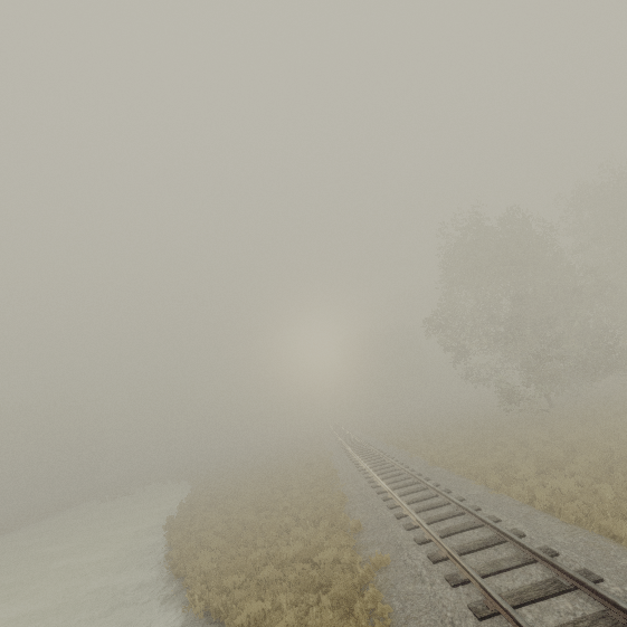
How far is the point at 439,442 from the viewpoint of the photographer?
25778mm

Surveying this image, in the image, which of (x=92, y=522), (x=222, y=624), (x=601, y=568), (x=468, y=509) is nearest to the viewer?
(x=601, y=568)

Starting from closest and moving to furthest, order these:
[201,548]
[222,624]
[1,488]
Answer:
[222,624], [201,548], [1,488]

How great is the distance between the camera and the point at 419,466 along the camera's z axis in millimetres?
19730

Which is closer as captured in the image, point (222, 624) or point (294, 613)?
point (294, 613)

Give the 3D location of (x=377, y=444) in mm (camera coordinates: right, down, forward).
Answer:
(5872, 11884, 32319)

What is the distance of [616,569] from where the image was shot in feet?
22.7

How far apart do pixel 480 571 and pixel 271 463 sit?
110 feet

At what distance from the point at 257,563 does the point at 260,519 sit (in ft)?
20.7

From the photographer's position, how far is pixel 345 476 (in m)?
21.9

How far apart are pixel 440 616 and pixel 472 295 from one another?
29914 mm

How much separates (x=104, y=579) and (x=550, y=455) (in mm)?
20782

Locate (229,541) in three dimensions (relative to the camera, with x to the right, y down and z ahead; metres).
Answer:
(-3.60, 9.98, 15.98)

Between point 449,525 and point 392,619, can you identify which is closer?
point 392,619

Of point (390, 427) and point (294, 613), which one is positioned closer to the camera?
point (294, 613)

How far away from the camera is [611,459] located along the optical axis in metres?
13.6

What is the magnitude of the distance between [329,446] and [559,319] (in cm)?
2671

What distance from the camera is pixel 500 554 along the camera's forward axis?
8292mm

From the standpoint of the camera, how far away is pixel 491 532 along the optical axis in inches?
374

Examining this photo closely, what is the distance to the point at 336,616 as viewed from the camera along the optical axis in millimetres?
8446

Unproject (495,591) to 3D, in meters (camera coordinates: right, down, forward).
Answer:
(3.63, 5.52, 7.00)
